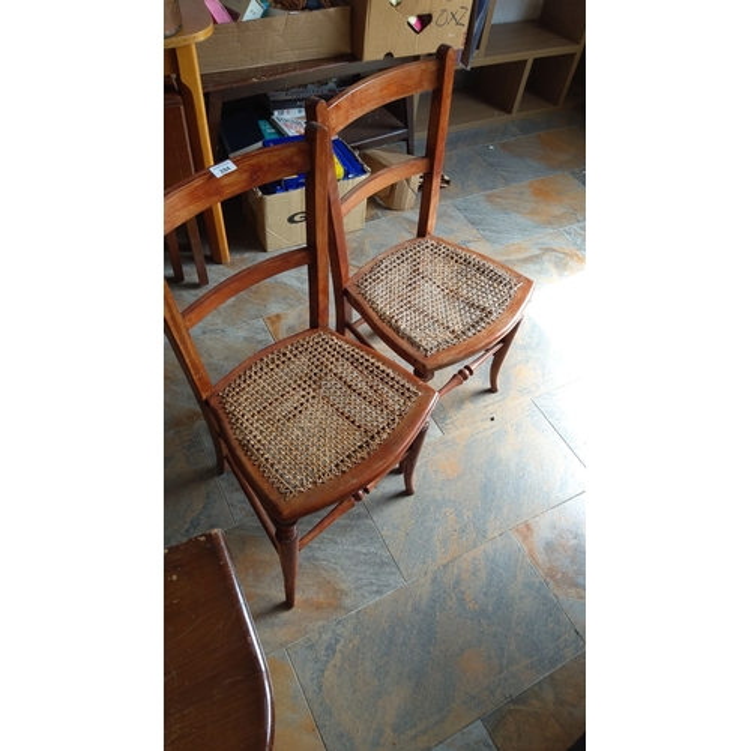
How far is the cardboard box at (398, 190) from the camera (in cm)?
232.8
